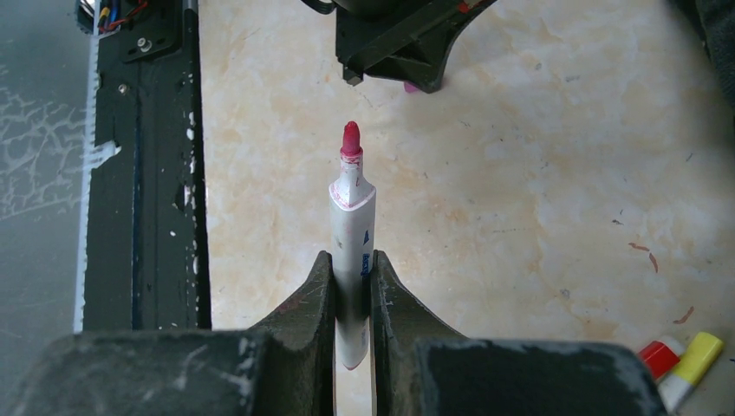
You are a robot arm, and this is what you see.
- closest to cam between point (99, 247) and point (663, 46)?
(A) point (99, 247) (B) point (663, 46)
- B
- closest to cam between point (594, 283) and point (350, 293)?
(A) point (350, 293) (B) point (594, 283)
- A
- closest to cam between point (566, 104) and point (189, 96)?
(A) point (189, 96) (B) point (566, 104)
- B
- What's the camera's distance to point (301, 22)?
(A) 34.7 centimeters (B) 74.7 centimeters (C) 16.1 centimeters
- A
